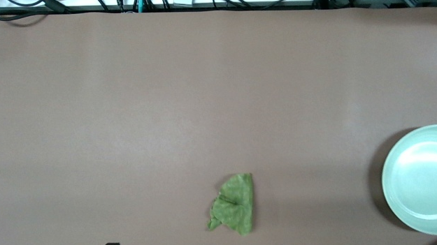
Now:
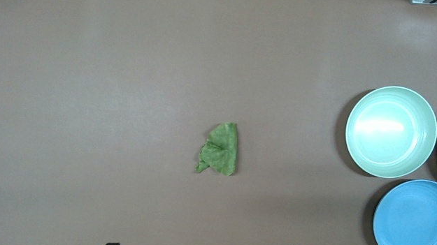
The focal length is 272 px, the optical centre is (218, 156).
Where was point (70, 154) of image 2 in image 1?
[69, 211]
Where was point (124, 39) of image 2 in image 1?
[125, 85]
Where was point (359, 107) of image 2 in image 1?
[397, 150]
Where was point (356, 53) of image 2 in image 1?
[388, 87]
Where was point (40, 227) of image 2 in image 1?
out of view
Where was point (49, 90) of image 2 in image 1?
[47, 142]
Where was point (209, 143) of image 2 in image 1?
[221, 196]
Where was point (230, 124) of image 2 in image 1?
[244, 176]
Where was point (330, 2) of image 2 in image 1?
[353, 32]
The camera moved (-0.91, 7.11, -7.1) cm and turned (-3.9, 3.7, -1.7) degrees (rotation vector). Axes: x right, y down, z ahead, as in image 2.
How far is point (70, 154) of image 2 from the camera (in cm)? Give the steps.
Match in image 1: (69, 211)
Lens distortion: small
Corrected for the turn = (69, 211) rotated by (3.9, -3.7, 1.7) degrees = (46, 189)
Parallax in y = 189 - 154 = 35 px
Pixels from centre = 189 - 156 = 33 px
Depth = (focal length * move down - pixels from centre * move ahead) / parallax = (272 * 7.11 - 33 * (-7.1)) / 35 = (1933.92 - (-234.3)) / 35 = 2168.22 / 35 = 61.9 cm
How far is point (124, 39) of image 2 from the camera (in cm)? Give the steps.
Match in image 1: (125, 85)
Lens distortion: small
Corrected for the turn = (125, 85) rotated by (3.9, -3.7, 1.7) degrees = (105, 60)
Parallax in y = 60 - 39 = 21 px
Pixels from centre = 60 - 156 = -96 px
Depth = (focal length * move down - pixels from centre * move ahead) / parallax = (272 * 7.11 - (-96) * (-7.1)) / 21 = (1933.92 - 681.6) / 21 = 1252.32 / 21 = 59.6 cm
